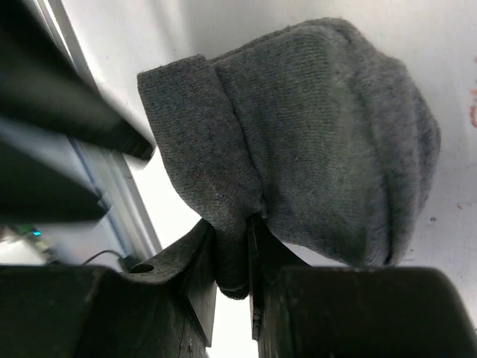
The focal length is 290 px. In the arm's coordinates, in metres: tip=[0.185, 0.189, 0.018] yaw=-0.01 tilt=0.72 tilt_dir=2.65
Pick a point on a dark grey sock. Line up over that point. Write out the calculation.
Dark grey sock: pixel (305, 128)
Where the gripper would land: (242, 207)
Error right in the image ≈ 0.030 m
Error up in the image ≈ 0.051 m
Image right, in the arm's axes = (cos(yaw), sin(yaw)) = (cos(-0.01), sin(-0.01)) = (1.000, -0.010)
Image up, in the arm's axes = (-sin(yaw), cos(yaw)) = (0.010, 1.000)
Move = error right × image right + error up × image up = 0.030 × (1.000, -0.010) + 0.051 × (0.010, 1.000) = (0.031, 0.051) m
Goal = tip + move = (0.185, 0.189) + (0.031, 0.051) = (0.216, 0.240) m
Length of the move = √(0.031² + 0.051²) = 0.060 m
Lined up before moving (within 0.02 m)? 0.060 ≥ 0.02, so no
